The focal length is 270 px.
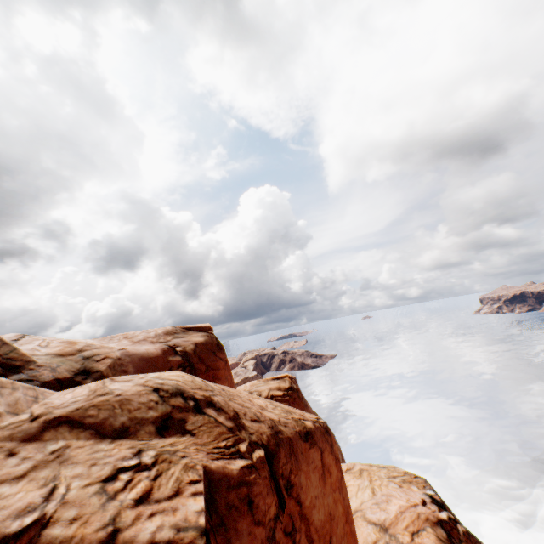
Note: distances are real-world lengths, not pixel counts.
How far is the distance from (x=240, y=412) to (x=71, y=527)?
6588 millimetres

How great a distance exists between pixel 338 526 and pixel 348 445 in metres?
50.2

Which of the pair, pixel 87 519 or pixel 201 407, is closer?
pixel 87 519

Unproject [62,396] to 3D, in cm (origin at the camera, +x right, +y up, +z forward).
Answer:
(-663, -394, 860)

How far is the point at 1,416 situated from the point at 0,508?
3.26 metres

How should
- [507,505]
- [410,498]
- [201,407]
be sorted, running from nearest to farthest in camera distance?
[201,407] → [410,498] → [507,505]

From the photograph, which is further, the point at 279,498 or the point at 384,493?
the point at 384,493

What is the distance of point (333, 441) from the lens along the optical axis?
48.0 feet

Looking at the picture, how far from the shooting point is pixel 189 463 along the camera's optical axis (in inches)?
275

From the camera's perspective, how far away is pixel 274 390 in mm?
33844

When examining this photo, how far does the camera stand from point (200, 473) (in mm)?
6754

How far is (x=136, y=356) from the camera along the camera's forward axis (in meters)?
14.3

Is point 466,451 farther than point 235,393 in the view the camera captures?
Yes

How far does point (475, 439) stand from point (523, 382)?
1256 inches

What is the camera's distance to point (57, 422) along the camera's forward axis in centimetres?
717

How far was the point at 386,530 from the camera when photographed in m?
14.7

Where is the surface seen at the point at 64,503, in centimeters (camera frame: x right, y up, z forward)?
(-393, -438, 514)

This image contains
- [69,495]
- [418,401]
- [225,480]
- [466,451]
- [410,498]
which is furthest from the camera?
[418,401]

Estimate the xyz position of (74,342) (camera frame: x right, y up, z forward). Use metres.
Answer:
(-10.21, -3.67, 14.05)

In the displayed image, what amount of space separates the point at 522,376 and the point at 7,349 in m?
98.3

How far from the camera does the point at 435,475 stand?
40.7 meters

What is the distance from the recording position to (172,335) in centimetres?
1914

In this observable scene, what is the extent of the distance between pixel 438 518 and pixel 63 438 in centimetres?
1860
